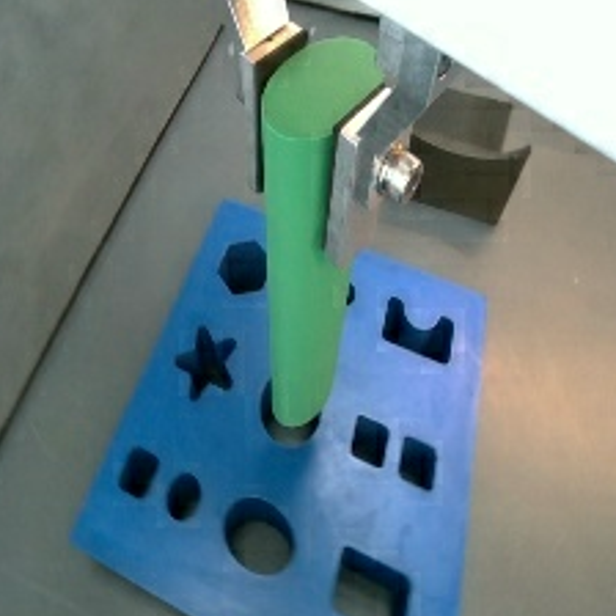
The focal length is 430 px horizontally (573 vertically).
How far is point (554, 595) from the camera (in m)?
0.29
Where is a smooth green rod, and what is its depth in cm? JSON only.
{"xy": [303, 103], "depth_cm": 12.6}
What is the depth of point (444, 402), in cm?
30.0
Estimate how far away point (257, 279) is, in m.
0.39
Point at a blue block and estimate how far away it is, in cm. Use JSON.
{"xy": [378, 496], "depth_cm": 27.4}
